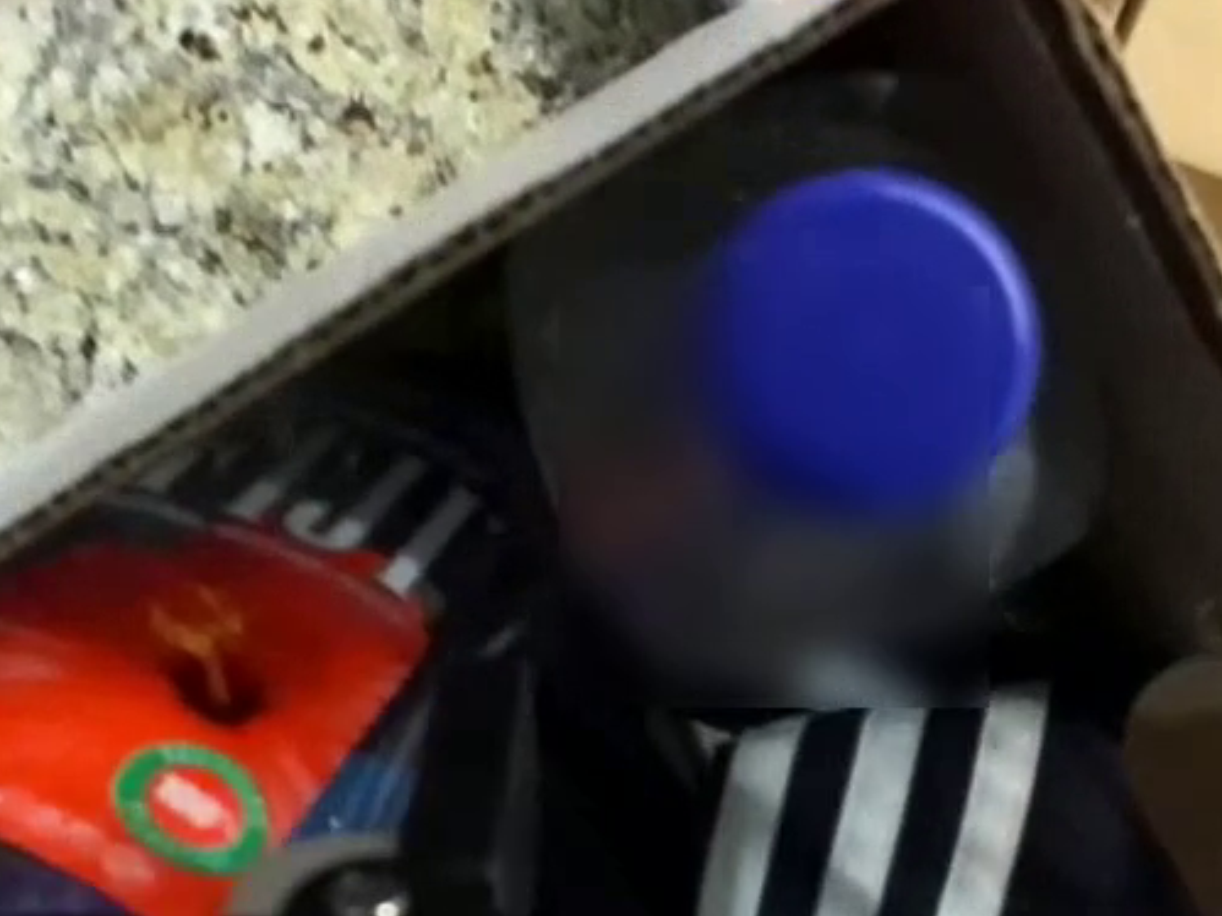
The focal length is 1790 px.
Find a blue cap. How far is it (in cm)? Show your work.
Position in the image: (875, 336)
Opposite edges: (873, 170), (873, 518)
Apparent size = 518 − 170 = 348 px
True size ≈ 3.0 cm
Depth = focal length × true size / apparent size = 1790 × 3.0 / 348 = 15.4 cm
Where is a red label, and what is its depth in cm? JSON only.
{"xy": [160, 699], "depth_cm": 18.9}
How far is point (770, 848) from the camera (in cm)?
29.3
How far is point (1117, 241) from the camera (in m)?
0.185
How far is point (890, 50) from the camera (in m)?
0.197
